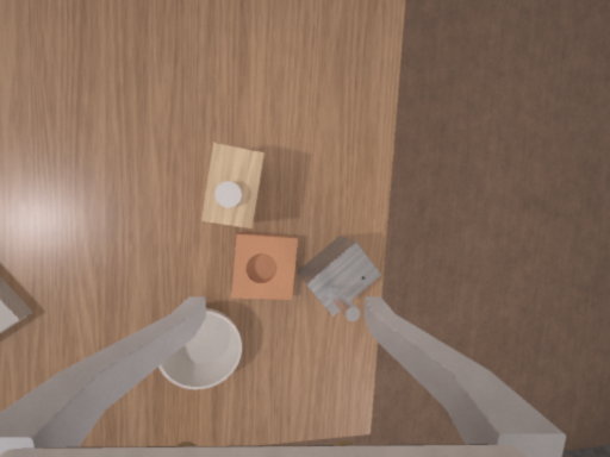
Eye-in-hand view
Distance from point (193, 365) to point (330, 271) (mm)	211
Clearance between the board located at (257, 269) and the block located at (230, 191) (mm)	13
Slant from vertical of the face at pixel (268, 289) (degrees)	89
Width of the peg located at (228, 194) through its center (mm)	25
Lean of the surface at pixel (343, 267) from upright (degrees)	90
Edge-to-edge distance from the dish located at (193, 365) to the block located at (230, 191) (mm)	105
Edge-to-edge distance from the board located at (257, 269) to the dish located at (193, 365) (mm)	20
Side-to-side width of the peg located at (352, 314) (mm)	14
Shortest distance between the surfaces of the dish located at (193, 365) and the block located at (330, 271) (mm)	96
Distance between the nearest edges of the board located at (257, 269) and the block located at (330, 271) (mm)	6
